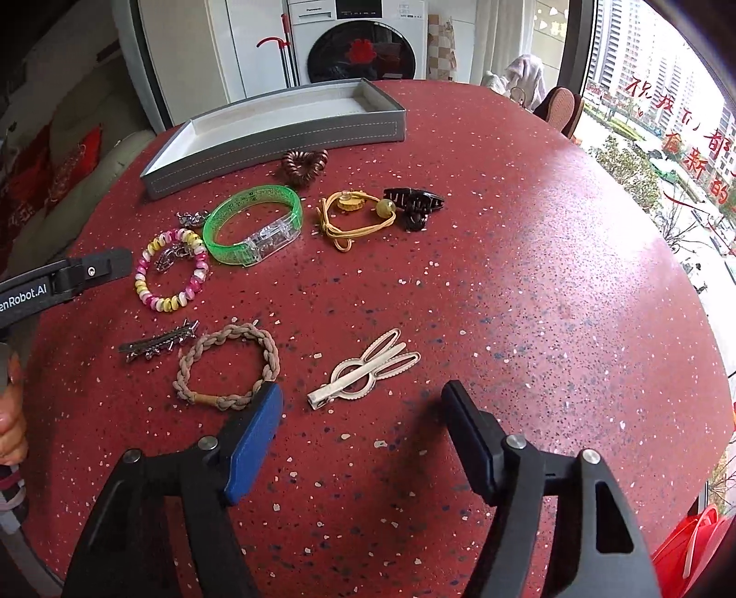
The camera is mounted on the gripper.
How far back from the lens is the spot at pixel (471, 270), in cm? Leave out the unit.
16.1

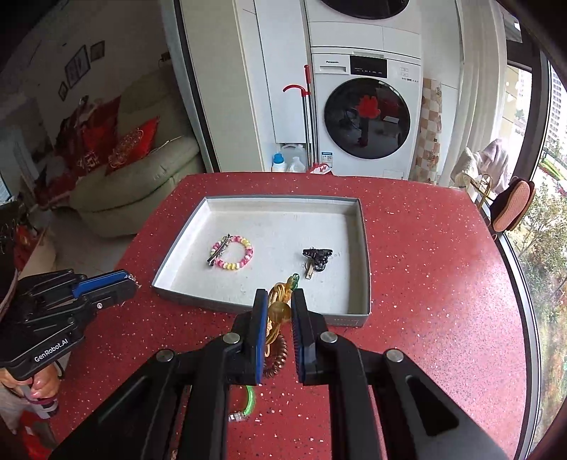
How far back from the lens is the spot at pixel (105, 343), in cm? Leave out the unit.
24.5

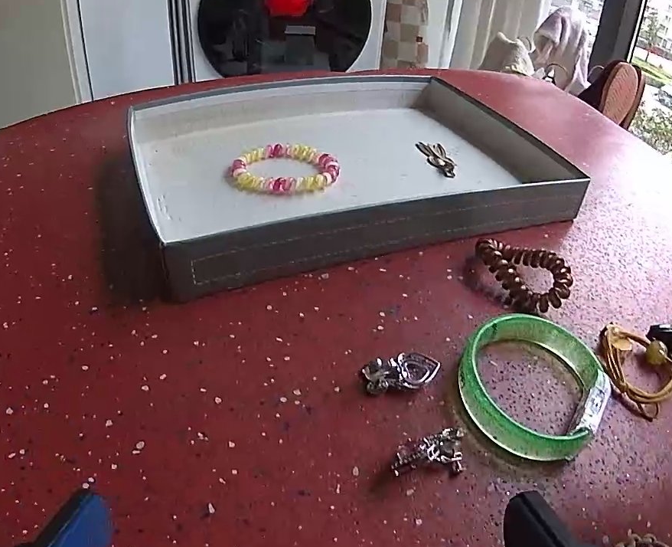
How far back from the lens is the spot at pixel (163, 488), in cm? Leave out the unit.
15.4

